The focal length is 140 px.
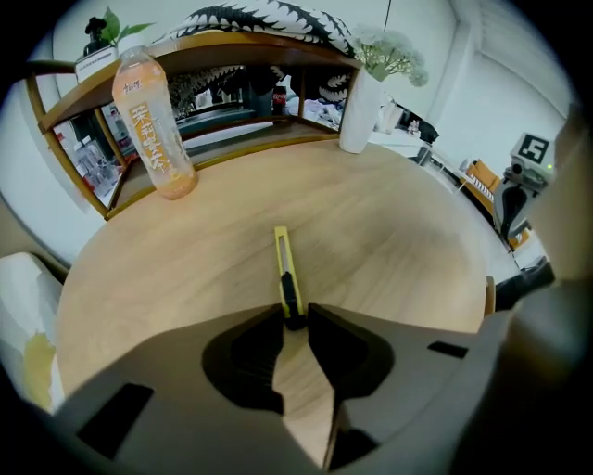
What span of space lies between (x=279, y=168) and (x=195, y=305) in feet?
0.756

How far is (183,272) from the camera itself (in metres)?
0.116

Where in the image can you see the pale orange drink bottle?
[152, 121]

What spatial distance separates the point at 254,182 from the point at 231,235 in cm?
10.0

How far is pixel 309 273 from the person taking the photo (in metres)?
0.131

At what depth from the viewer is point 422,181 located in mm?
291

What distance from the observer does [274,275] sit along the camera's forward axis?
0.126 metres

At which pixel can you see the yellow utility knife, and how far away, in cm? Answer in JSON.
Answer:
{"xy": [284, 269], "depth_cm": 12.6}

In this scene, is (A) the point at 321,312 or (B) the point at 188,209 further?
(B) the point at 188,209

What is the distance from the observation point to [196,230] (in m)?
0.145

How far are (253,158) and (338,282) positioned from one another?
0.863 feet

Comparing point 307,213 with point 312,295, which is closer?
point 312,295

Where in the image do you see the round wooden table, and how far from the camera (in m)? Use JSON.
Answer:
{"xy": [408, 233], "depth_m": 0.174}

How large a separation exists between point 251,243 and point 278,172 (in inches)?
5.61

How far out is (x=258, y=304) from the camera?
0.110 m

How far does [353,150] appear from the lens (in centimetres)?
30.3

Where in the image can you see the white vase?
(363, 107)

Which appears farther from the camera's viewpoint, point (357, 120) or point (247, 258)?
point (357, 120)

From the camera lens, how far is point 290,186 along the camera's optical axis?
202mm

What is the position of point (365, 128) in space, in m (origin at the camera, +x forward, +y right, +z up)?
(0.260, 0.158, 0.252)

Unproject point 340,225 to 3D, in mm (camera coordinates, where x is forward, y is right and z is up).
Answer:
(167, 53, 13)
